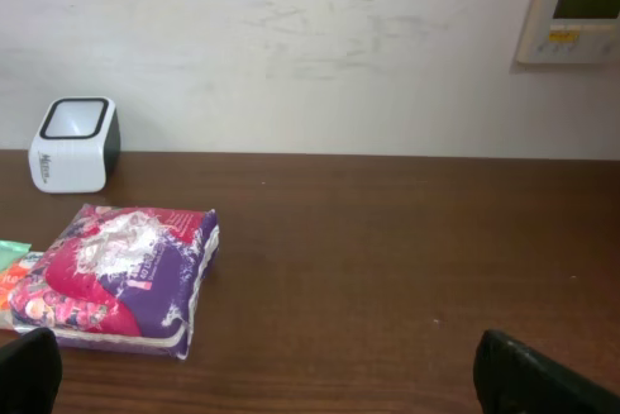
Query: How much jaw opening does the red-and-purple pack at <106, 290> require?
1. 11.9 cm 2. 19.9 cm 3. 7.1 cm
Result: 1
Query: How much distance separates the camera from the red-and-purple pack at <106, 290>?
1. 57.2 cm 2. 82.7 cm 3. 39.6 cm 4. 27.4 cm
Result: 4
